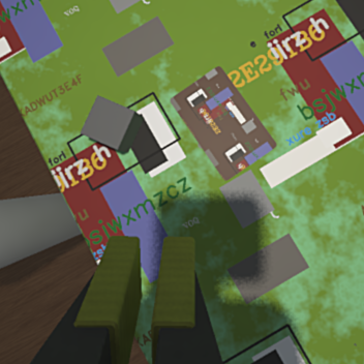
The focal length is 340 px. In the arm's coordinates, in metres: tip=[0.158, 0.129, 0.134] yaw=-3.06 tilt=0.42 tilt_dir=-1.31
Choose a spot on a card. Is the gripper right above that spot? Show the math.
Card: at (222, 123)
Going straight down, the gripper lands at: (198, 203)
Gap right in the image ≈ 0.021 m
Gap up in the image ≈ 0.068 m
Image right, in the arm's axes = (cos(yaw), sin(yaw)) = (cos(-3.06), sin(-3.06)) = (-0.997, -0.082)
Image up, in the arm's axes = (-sin(yaw), cos(yaw)) = (0.082, -0.997)
Move = gap right * image right + gap up * image up = 0.021 * (-0.997, -0.082) + 0.068 * (0.082, -0.997) = (-0.015, -0.070) m
Goal = tip + move = (0.158, 0.129) + (-0.015, -0.070) = (0.143, 0.059) m
Length of the move = sqrt((-0.015)^2 + (-0.070)^2) = 0.072 m
Lined up (within 0.02 m)? 0.072 >= 0.02, so no
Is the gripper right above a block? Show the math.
Block: at (112, 124)
Going straight down, the gripper lands at: (198, 203)
Gap right in the image ≈ -0.065 m
Gap up in the image ≈ 0.062 m
Image right, in the arm's axes = (cos(yaw), sin(yaw)) = (cos(-3.06), sin(-3.06)) = (-0.997, -0.082)
Image up, in the arm's axes = (-sin(yaw), cos(yaw)) = (0.082, -0.997)
Move = gap right * image right + gap up * image up = -0.065 * (-0.997, -0.082) + 0.062 * (0.082, -0.997) = (0.070, -0.056) m
Goal = tip + move = (0.158, 0.129) + (0.070, -0.056) = (0.228, 0.073) m
Length of the move = sqrt(0.070^2 + (-0.056)^2) = 0.090 m
Lined up (within 0.02 m)? 0.090 >= 0.02, so no
